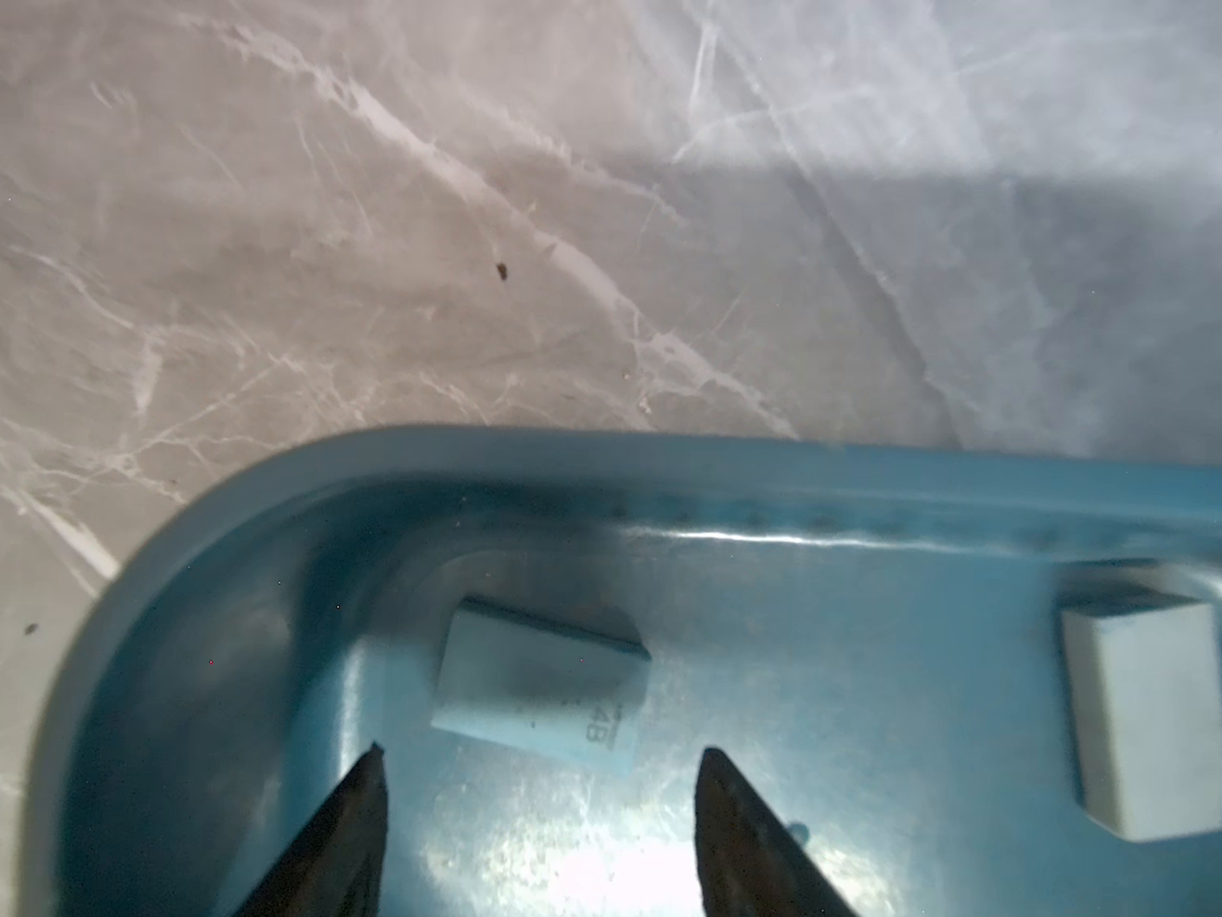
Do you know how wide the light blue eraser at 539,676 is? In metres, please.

approximately 0.026 m

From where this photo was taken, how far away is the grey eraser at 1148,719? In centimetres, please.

approximately 11.2 cm

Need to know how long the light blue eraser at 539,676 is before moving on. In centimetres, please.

approximately 4.3 cm

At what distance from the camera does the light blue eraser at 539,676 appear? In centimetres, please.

approximately 11.5 cm

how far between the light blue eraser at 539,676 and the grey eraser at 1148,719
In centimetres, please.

approximately 12.7 cm

